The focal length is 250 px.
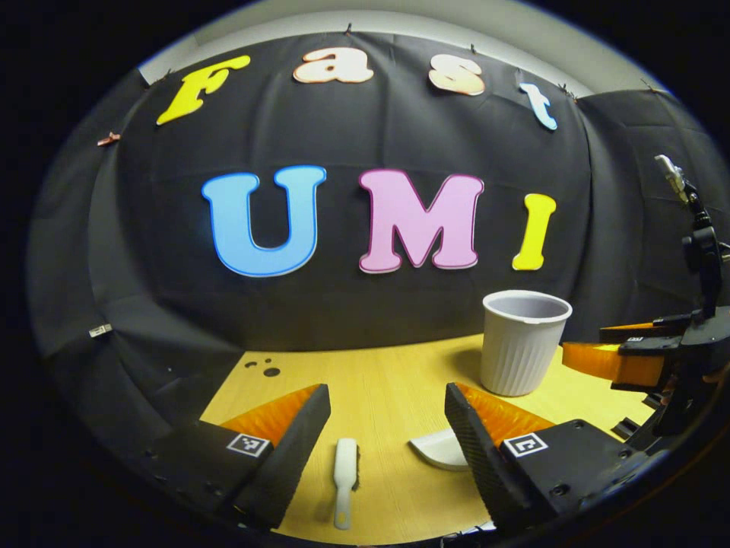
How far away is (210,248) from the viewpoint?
0.60m

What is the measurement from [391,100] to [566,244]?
84.7cm

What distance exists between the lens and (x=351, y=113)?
525 millimetres

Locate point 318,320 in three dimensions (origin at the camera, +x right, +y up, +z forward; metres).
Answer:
(-0.144, -0.161, 0.718)

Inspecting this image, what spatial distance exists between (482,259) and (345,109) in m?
0.64

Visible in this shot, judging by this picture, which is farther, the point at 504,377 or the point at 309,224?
the point at 309,224

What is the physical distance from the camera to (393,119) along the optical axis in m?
0.54

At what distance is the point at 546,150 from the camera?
0.57m

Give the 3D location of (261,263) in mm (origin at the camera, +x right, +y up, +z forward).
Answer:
(-288, 33, 635)

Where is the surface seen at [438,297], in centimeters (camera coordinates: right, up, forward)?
(22.7, -8.4, 72.5)

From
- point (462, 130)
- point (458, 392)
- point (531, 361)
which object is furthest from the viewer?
point (462, 130)

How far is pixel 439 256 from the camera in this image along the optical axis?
67.5 cm

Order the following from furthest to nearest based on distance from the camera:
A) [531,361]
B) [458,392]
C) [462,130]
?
[462,130], [531,361], [458,392]

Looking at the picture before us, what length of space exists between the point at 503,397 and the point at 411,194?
0.64 metres

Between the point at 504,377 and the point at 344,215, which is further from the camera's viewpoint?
the point at 344,215

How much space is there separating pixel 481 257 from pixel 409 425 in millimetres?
573

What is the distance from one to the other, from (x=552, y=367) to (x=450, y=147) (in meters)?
0.80

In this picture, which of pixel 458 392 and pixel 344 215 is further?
pixel 344 215

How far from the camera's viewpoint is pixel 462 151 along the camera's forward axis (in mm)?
576

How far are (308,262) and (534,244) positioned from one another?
2.435ft

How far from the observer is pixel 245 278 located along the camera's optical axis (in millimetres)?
650

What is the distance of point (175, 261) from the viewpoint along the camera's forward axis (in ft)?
1.97

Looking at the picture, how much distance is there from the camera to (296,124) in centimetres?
52.2
